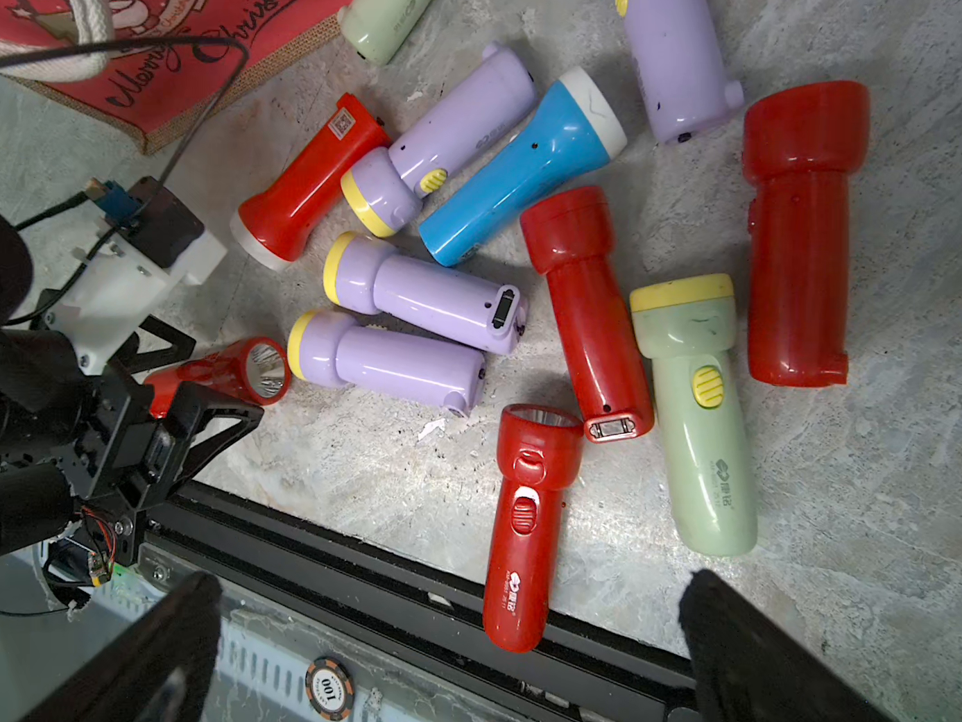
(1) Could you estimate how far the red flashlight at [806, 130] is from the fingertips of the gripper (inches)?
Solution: 9.0 inches
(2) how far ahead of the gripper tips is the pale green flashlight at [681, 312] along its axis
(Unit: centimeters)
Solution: 13.4 centimeters
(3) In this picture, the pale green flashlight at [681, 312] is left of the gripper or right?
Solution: right
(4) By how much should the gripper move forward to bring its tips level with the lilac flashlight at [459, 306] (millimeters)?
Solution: 178 millimeters
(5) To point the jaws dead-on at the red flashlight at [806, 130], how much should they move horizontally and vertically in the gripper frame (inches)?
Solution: 6.0 inches right / 2.8 inches up
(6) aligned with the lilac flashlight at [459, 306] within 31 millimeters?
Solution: yep
